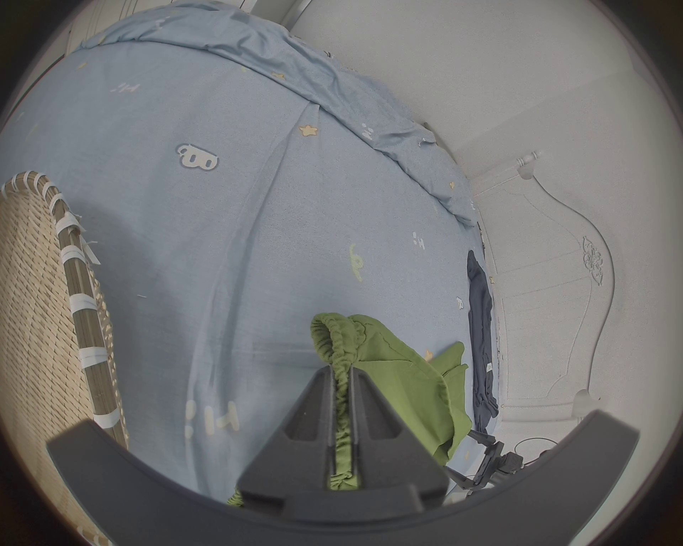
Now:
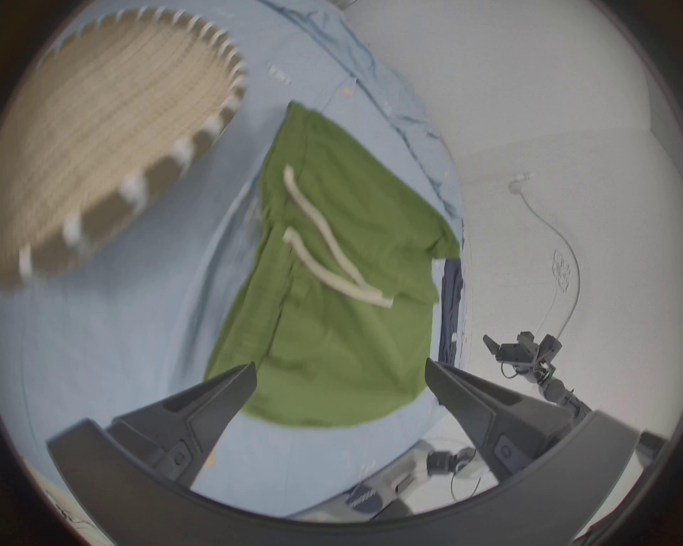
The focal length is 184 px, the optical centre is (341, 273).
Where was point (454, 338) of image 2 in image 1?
[489, 369]
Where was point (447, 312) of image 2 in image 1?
[478, 349]
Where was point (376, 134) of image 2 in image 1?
[359, 177]
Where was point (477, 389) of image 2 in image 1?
on the gripper
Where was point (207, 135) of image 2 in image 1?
moved
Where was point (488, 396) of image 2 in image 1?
on the gripper
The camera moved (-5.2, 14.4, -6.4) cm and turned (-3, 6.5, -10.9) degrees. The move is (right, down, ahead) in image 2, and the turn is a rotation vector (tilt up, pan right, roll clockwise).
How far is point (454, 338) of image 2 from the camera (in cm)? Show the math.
Match in image 1: (489, 369)
Lens distortion: too large to triangulate
Depth by eye: about 65.6 cm
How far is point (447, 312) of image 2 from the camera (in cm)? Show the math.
Match in image 1: (478, 349)
Lens distortion: too large to triangulate
Depth by eye: about 58.4 cm
